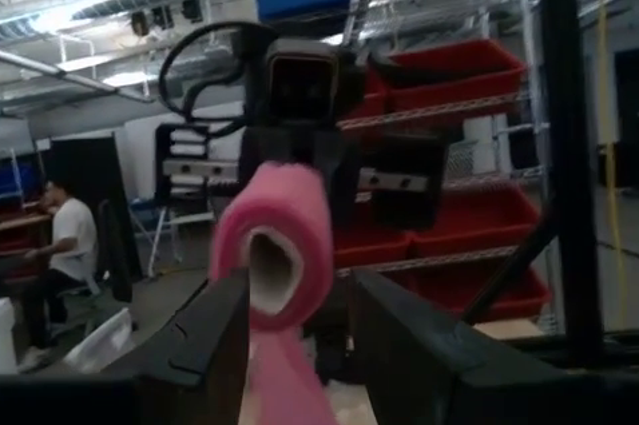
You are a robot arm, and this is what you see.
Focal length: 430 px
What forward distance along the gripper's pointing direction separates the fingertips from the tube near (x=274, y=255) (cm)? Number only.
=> 2.3
